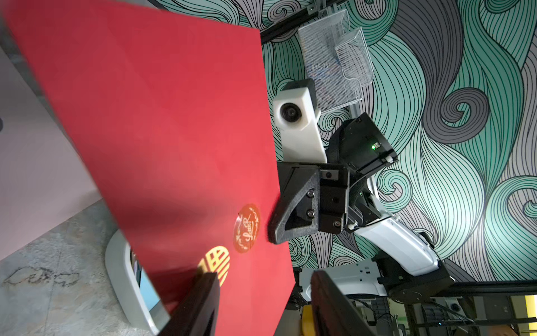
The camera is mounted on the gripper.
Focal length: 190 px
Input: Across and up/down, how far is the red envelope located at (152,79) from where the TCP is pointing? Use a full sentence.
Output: The alignment correction needed for the red envelope located at (152,79) in the gripper's own frame is 39 millimeters left and 85 millimeters up.
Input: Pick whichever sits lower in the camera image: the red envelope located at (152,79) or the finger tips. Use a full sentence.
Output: The finger tips are lower in the camera image.
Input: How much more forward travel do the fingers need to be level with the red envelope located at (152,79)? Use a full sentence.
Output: The approach depth from the fingertips to the red envelope located at (152,79) is about 10 millimeters.
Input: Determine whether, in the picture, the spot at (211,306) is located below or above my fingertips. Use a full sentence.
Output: In the picture, the spot at (211,306) is below the fingertips.
